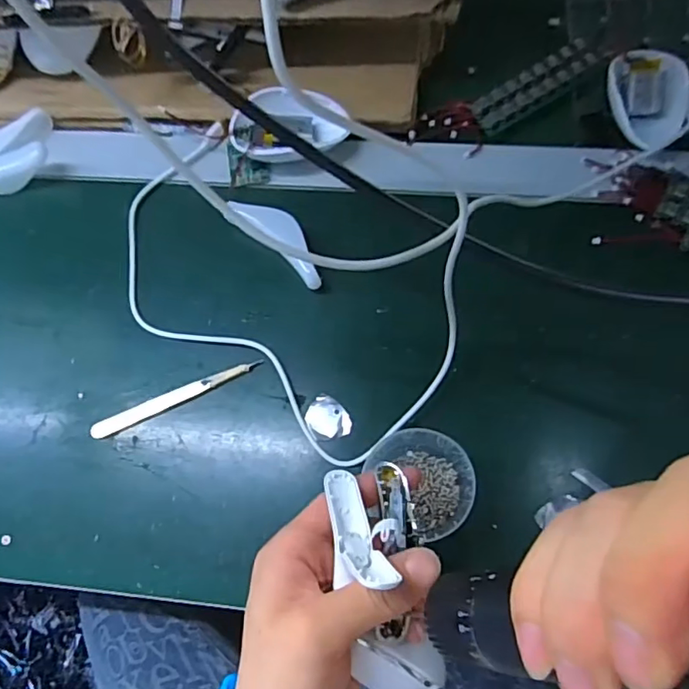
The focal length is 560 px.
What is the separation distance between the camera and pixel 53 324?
41.7cm

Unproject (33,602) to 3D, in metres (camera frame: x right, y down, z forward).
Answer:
(-0.536, 0.446, 0.909)

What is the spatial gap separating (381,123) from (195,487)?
29.7cm

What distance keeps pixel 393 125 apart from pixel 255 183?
0.111m

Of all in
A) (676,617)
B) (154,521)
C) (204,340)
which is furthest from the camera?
(204,340)

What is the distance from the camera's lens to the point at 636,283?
1.302ft

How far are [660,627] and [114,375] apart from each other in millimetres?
375

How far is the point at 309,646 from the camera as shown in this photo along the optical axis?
8.32 inches

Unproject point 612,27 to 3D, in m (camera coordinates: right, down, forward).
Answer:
(0.202, -0.232, 0.466)

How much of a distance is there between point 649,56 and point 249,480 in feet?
1.331

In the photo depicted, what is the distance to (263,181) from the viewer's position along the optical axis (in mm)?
438

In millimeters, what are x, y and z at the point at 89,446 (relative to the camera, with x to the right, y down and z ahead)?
(-179, 73, 388)

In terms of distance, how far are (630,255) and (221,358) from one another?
292mm

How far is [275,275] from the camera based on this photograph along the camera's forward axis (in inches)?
16.17

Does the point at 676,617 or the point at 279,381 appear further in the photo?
the point at 279,381

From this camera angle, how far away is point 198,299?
1.367ft

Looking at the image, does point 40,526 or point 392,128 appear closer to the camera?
point 40,526

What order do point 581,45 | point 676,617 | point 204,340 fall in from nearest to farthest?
point 676,617, point 204,340, point 581,45

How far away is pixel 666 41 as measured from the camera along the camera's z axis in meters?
0.464

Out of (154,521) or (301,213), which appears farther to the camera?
(301,213)

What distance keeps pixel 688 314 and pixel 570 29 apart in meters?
0.244

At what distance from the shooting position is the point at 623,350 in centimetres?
38.1

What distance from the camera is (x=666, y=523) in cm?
11.8
